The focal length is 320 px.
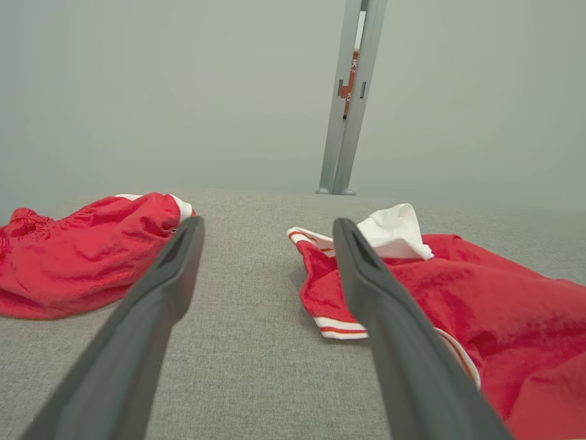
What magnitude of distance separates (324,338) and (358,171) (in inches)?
24.14

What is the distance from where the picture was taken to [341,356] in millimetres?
236

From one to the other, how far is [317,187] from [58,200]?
671 millimetres

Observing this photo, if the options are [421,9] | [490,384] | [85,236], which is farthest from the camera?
[421,9]

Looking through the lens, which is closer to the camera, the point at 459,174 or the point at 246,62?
the point at 246,62

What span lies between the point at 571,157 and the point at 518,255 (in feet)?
2.21

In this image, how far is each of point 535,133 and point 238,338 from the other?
34.98 inches

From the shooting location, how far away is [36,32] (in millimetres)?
568

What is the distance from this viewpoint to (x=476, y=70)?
0.71m

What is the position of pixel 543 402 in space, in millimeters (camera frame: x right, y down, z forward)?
(160, 116, 211)

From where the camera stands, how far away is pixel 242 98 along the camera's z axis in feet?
2.25

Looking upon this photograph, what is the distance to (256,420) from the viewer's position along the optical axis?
193 millimetres

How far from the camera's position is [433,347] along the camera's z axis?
66 millimetres

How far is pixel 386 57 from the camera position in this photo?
678mm

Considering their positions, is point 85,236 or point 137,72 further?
point 137,72

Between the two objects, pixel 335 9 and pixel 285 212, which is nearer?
pixel 285 212

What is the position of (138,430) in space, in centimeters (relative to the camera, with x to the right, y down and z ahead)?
(-3.0, 4.2, 5.9)

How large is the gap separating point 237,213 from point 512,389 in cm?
30.6

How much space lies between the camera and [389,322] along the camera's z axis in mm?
73

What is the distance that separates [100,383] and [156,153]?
0.75m

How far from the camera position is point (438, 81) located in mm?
713

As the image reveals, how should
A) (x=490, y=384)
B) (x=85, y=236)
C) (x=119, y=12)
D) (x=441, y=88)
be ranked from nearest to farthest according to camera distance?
1. (x=490, y=384)
2. (x=85, y=236)
3. (x=119, y=12)
4. (x=441, y=88)

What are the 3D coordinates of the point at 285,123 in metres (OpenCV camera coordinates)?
(-0.016, -0.226, 0.724)
